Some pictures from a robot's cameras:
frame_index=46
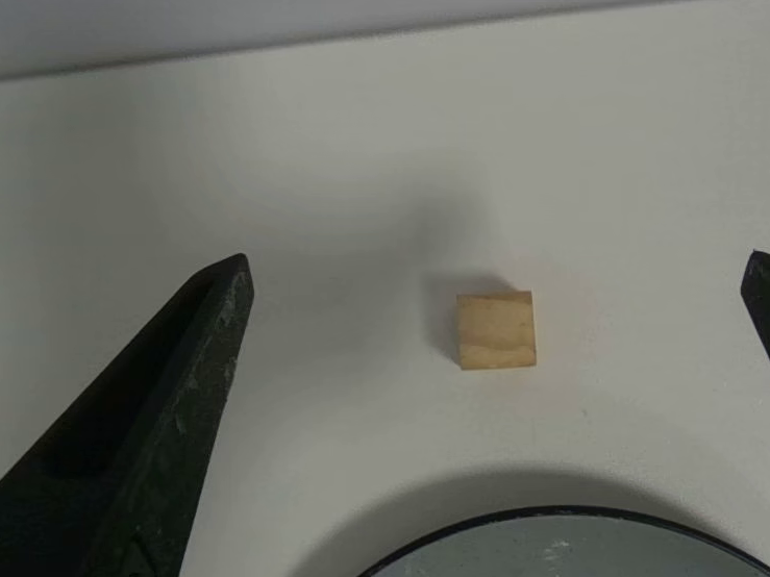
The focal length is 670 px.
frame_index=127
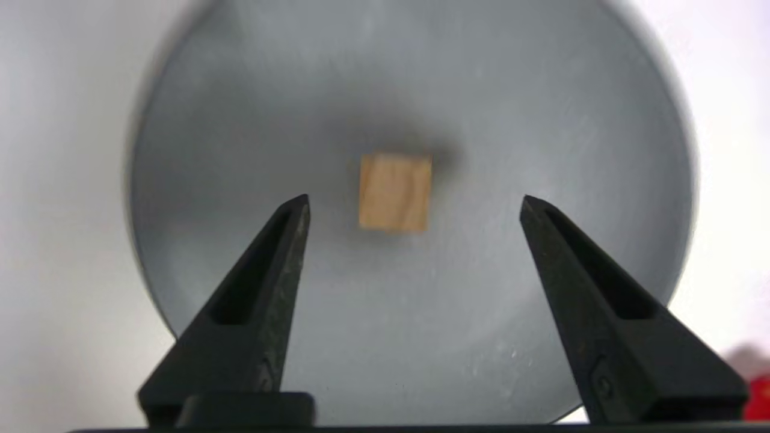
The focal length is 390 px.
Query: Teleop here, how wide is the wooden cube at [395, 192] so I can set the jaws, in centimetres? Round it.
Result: 3 centimeters
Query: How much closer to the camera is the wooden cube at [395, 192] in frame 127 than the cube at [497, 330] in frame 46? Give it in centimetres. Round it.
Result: 7 centimeters
